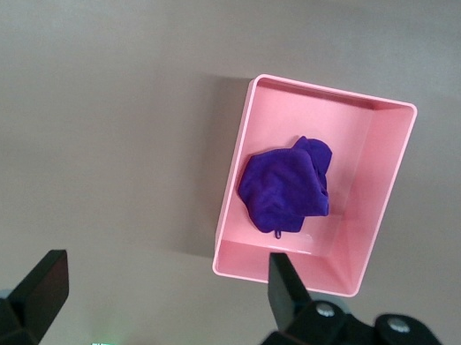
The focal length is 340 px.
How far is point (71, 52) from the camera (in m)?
0.57
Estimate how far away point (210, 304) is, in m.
0.67
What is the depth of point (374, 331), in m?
0.10
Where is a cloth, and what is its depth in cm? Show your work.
Pixel: (284, 187)
Edges: (245, 205), (325, 174)
Size in the image = sqrt((325 - 245)^2 + (205 - 174)^2) = 86 px
True size ≈ 14.8 cm
Depth = focal length * true size / size in the image = 340 * 14.8 / 86 = 58.5 cm
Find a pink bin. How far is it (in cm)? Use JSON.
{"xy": [230, 187], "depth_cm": 52.4}
